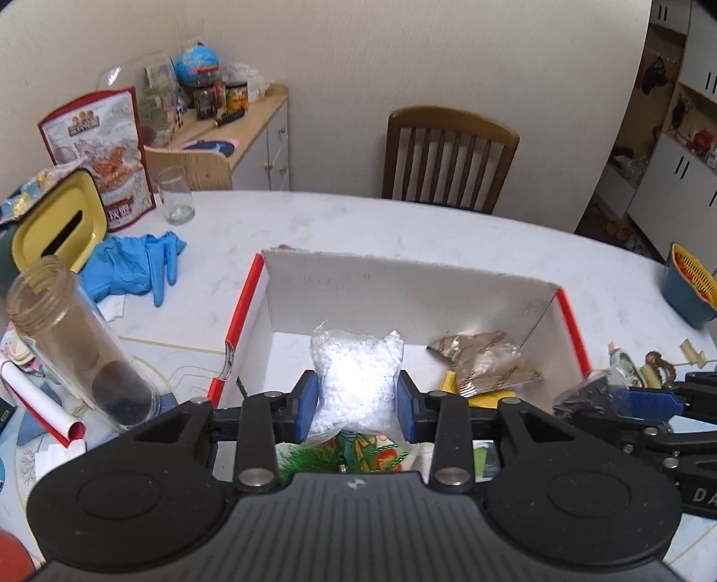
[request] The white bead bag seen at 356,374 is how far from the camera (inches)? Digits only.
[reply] 5.9
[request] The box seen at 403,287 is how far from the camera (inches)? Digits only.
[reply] 11.6
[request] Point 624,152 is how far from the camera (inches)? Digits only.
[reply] 80.7
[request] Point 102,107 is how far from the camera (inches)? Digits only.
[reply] 12.4
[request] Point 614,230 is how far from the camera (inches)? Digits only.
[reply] 80.4
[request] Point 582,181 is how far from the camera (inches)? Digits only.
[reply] 43.8
